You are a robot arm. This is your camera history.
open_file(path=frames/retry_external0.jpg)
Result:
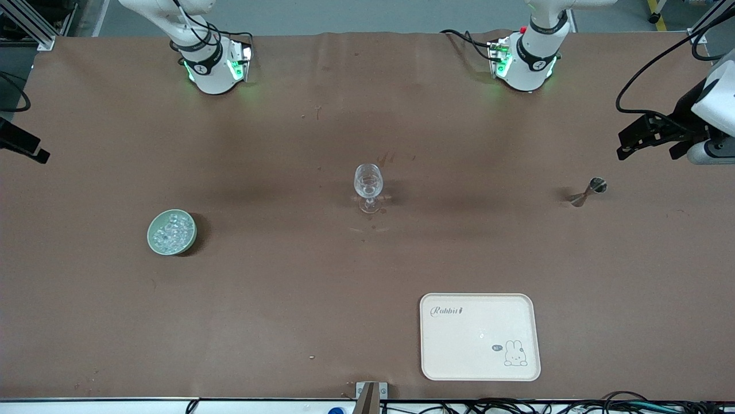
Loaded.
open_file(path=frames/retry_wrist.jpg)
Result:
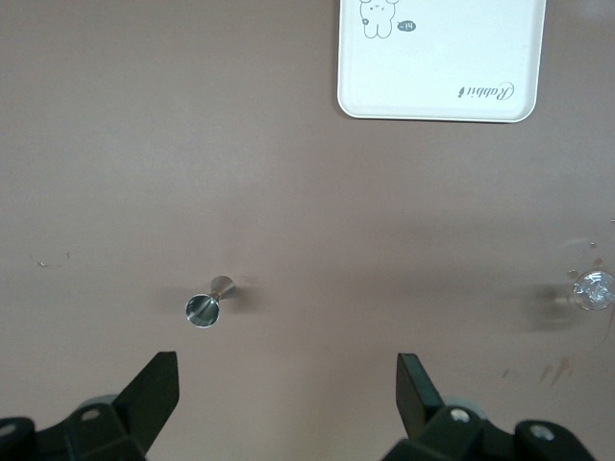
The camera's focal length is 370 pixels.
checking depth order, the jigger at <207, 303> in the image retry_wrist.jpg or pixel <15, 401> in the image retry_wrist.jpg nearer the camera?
the jigger at <207, 303> in the image retry_wrist.jpg
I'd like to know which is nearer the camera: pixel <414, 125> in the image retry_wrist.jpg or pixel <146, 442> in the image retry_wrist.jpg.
Pixel <146, 442> in the image retry_wrist.jpg sits closer.
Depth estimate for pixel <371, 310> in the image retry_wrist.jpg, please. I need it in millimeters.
Maybe 625 millimetres.
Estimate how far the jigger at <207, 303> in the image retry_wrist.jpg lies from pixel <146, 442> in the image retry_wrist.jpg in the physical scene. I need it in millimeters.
approx 394 millimetres
